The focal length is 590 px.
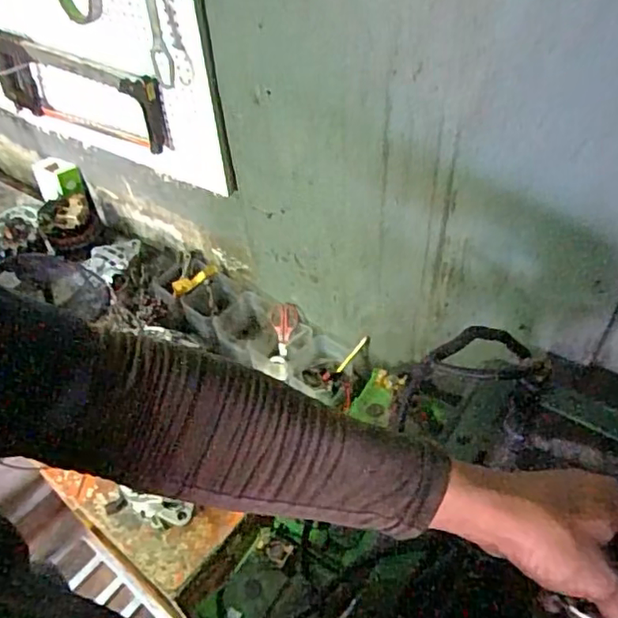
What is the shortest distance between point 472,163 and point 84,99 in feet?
2.220

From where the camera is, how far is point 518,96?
58.7cm

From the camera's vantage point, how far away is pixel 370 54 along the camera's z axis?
649mm

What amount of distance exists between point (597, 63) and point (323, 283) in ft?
1.815

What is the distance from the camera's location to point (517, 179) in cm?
64.3

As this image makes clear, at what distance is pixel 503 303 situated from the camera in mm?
783

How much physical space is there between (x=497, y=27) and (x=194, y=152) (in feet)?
1.747

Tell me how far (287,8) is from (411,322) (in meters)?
0.479

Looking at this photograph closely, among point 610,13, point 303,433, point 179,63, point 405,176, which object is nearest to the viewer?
point 303,433

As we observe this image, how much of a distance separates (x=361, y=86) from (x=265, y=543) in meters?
0.582

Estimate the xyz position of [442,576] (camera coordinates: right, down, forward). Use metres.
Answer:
(0.132, 0.265, 0.595)

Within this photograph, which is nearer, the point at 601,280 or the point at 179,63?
the point at 601,280

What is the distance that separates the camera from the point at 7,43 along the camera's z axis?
3.268ft

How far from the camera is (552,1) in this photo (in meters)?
0.529

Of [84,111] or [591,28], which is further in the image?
[84,111]

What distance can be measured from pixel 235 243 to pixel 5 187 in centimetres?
74.6

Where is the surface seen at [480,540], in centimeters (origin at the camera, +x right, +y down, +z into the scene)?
(10.3, 13.9, 36.0)

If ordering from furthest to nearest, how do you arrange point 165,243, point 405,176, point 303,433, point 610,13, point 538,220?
point 165,243 → point 405,176 → point 538,220 → point 610,13 → point 303,433

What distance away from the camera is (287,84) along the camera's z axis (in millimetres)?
745

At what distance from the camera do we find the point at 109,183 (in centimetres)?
125.8

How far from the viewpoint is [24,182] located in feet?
4.882

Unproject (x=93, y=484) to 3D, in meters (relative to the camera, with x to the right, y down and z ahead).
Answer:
(-0.361, 0.294, 0.999)

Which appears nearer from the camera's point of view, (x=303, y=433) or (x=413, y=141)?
(x=303, y=433)
